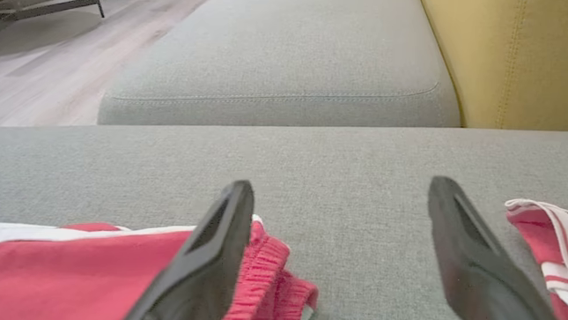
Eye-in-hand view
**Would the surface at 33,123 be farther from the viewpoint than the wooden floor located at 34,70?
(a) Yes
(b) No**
(b)

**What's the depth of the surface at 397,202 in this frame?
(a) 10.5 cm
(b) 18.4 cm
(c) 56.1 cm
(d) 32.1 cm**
(d)

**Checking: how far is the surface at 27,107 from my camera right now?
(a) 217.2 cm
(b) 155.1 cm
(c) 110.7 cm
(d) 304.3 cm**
(b)

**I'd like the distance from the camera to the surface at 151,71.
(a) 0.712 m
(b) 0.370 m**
(a)

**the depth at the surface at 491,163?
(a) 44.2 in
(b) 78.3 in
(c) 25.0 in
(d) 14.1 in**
(d)

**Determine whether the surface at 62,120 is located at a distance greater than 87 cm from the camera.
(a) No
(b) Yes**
(b)

